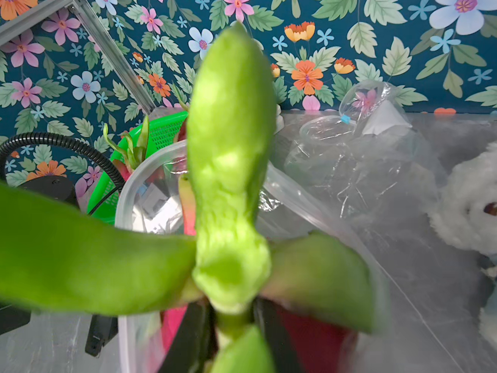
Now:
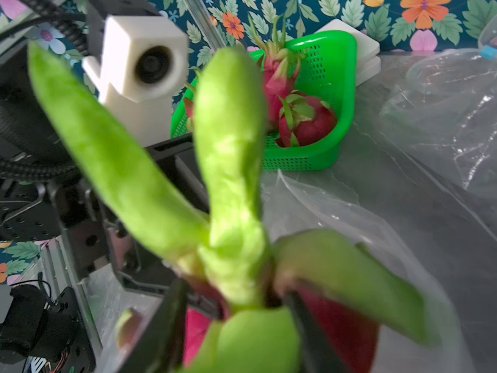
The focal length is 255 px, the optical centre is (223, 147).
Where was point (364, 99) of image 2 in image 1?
[274, 150]
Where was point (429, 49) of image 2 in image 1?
[316, 109]
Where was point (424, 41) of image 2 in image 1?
[312, 103]
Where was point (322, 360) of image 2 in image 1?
on the gripper
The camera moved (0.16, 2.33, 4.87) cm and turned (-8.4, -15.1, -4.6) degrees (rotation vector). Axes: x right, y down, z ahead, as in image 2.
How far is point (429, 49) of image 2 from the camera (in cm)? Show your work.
Match in image 1: (316, 109)
Lens distortion: small, but non-square pixels can throw off triangulation
Depth ≈ 47.4 cm
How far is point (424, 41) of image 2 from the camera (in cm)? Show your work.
Match in image 1: (312, 103)
Lens distortion: small, but non-square pixels can throw off triangulation
Depth ≈ 47.0 cm
